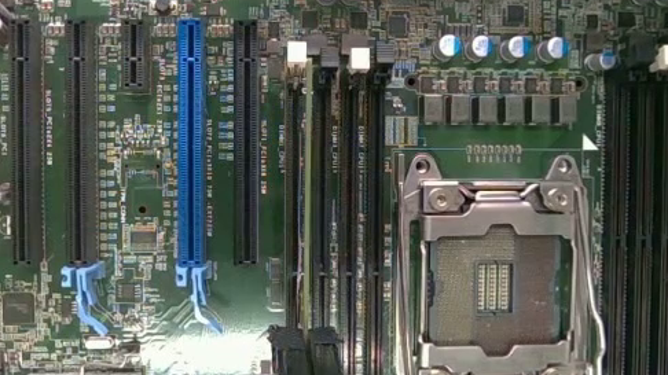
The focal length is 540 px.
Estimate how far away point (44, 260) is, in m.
0.206
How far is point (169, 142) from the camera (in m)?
0.207
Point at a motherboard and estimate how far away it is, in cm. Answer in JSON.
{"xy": [198, 135], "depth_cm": 20.2}
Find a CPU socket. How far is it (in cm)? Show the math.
Position in the image: (495, 307)
Edge pixels: (395, 284), (594, 286)
Size in the image = √((594 - 395)² + (286 - 284)²) = 199 px
Real size ≈ 7.8 cm
Depth = focal length · real size / size in the image = 540 · 7.8 / 199 = 21.2 cm
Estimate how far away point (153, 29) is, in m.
0.206
